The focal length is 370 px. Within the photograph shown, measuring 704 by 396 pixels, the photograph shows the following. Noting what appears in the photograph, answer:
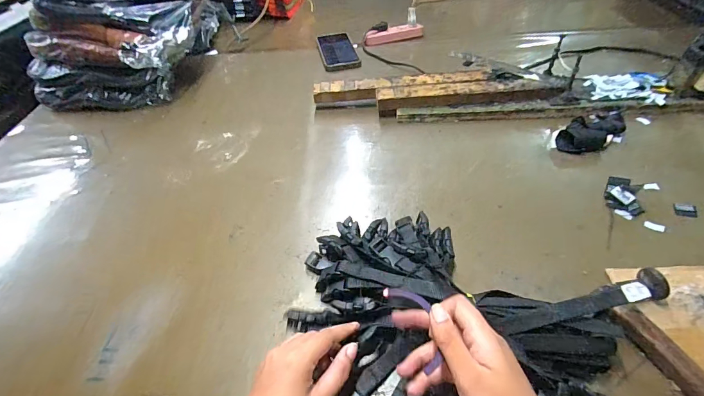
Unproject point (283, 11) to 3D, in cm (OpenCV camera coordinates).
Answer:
(-19.8, -54.3, 107.0)

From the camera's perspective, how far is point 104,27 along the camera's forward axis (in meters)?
0.658

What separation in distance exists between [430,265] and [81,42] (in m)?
0.743

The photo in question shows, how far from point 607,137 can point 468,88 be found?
0.227m

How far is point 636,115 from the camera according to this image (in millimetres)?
614

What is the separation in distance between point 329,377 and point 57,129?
0.774 m

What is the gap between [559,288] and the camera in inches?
16.04

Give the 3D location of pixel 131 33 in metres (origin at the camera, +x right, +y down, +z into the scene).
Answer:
(-0.395, -0.296, 0.658)

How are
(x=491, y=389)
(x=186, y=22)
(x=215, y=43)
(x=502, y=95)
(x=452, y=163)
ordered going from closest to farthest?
(x=491, y=389) → (x=452, y=163) → (x=502, y=95) → (x=186, y=22) → (x=215, y=43)

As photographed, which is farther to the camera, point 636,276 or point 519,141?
point 519,141

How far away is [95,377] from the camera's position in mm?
377

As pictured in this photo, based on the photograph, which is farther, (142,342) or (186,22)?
(186,22)

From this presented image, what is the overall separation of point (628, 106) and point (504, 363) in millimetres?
577

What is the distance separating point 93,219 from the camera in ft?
2.385

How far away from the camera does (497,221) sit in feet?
1.583

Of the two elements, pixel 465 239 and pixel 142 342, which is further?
pixel 465 239

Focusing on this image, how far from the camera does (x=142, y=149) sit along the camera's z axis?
0.804m

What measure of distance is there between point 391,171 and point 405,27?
0.527 m

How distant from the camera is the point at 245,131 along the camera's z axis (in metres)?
1.039

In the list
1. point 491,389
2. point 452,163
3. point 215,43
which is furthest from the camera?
point 215,43

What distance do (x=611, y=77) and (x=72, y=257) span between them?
1070 mm

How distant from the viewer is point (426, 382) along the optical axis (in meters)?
0.306

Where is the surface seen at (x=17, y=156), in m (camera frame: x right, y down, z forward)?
(-0.620, -0.077, 0.679)
